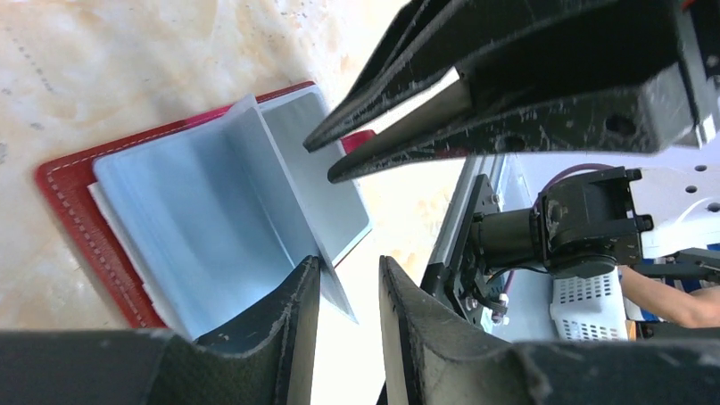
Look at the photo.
lateral offset of the red wallet from the gripper fingers, in millimeters?
=> left: 91
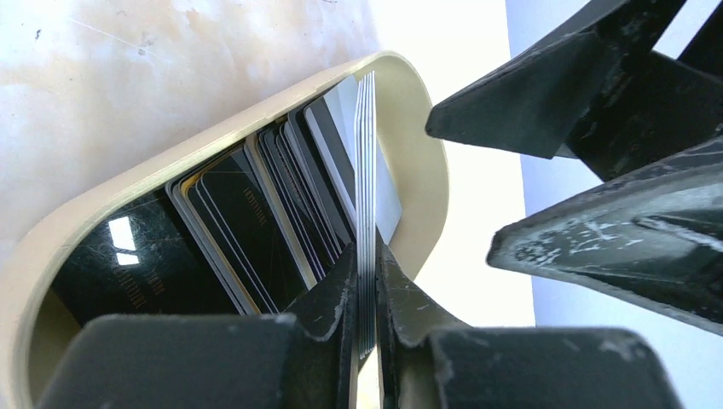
lateral offset of the tan tray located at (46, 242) from the gripper fingers, in millimeters?
=> left: 67
